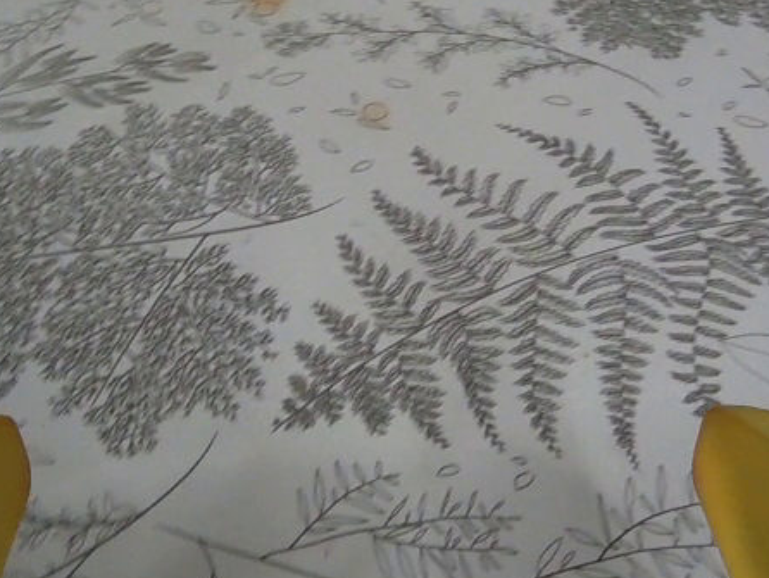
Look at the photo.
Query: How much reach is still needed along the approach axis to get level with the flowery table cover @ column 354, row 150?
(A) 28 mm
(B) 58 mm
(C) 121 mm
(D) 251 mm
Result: (C)
